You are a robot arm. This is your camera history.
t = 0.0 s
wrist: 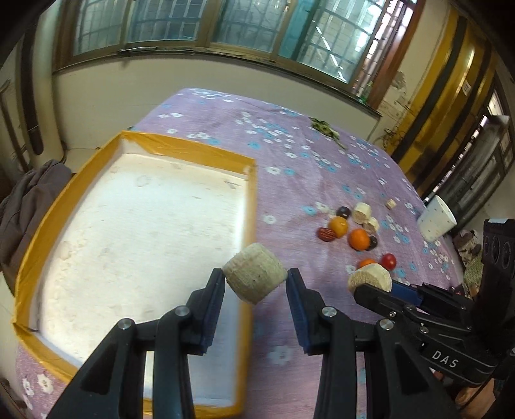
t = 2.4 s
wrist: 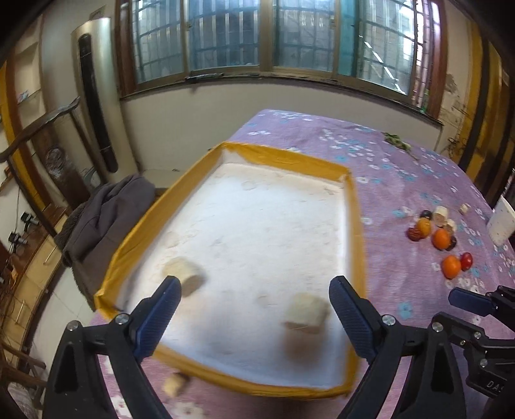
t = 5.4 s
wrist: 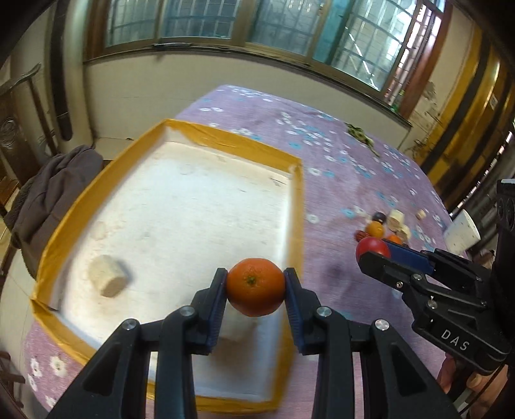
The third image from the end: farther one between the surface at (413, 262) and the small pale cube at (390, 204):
The small pale cube at (390, 204)
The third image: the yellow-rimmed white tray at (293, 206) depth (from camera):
24.8 cm
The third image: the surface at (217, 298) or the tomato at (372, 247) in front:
The surface at (217, 298)
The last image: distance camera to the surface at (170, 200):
22.4 cm
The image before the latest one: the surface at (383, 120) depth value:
101.7 cm
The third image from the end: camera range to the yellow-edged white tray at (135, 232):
19.8 cm
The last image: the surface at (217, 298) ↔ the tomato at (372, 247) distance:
12.1 cm
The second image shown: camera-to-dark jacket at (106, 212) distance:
54.8 cm
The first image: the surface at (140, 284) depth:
16.7 cm
